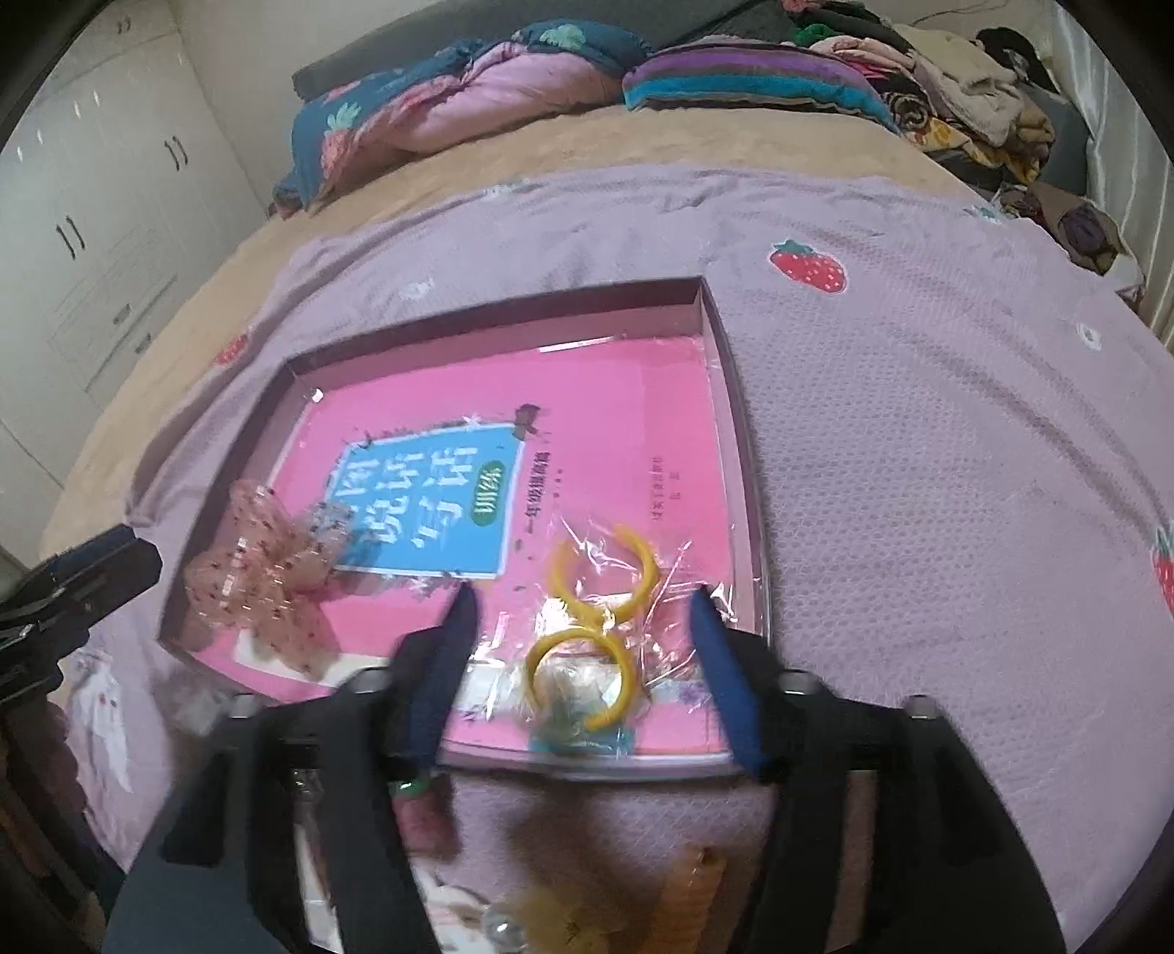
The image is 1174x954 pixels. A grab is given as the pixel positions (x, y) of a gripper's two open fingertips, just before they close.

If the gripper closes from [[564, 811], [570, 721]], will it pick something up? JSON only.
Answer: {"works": true}

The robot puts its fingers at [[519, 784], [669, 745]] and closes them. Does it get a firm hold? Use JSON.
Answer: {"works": false, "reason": "too_narrow"}

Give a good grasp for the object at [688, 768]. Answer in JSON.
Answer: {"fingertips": [[592, 804], [595, 729]]}

